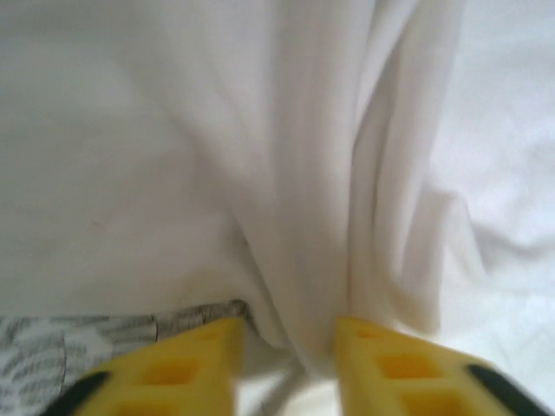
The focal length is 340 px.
From where this photo was taken, how far away is the spot at pixel [29, 250]? In millimeters, please. Just the number.

89

Which one is farther, camera-wise: the spot at pixel [58, 48] or the spot at pixel [491, 166]?

spot at pixel [491, 166]

Estimate the distance from the camera to the spot at pixel [292, 104]. In millimeters, please. Just the number.

97

What's the distance between the spot at pixel [205, 84] and the spot at pixel [29, 250]? In millimeters, please. Just the number.

65

What is the distance between the camera and the spot at pixel [205, 84]? In millimeters, please. Just the number.

93

What depth would a depth sensor at the camera report for the spot at pixel [223, 324]? In millimeters, please. Just the number.

84

From this vantage point, how far off is the spot at pixel [174, 90]? In millimeters, please. Just the number.

91

